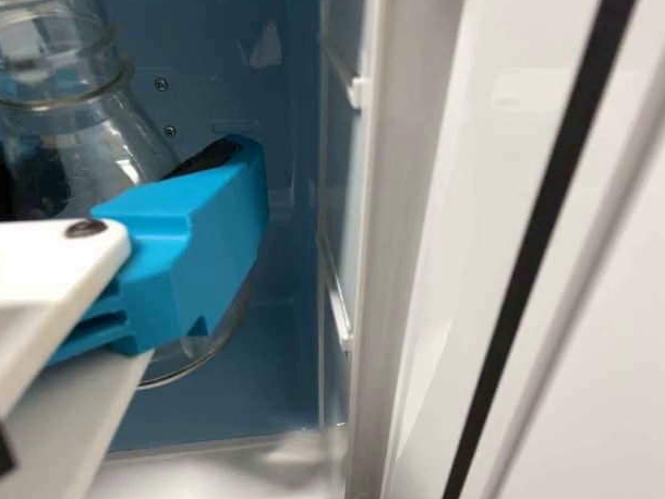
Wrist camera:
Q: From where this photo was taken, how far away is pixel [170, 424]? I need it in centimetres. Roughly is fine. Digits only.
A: 32
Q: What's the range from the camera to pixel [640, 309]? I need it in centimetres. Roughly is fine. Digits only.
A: 8
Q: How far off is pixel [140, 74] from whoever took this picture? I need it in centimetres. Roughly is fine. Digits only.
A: 30
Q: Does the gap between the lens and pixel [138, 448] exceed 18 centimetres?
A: Yes.
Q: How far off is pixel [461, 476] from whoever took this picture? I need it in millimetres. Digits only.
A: 142
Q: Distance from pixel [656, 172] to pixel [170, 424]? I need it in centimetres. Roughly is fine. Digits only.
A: 32
